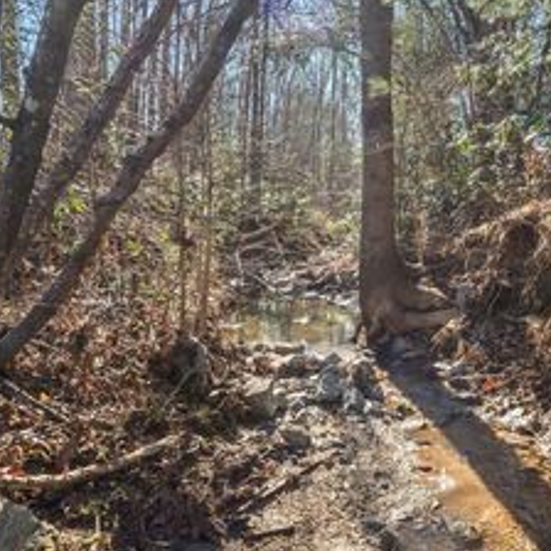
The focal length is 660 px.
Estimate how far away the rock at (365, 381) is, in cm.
572.5
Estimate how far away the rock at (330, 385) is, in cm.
551.2
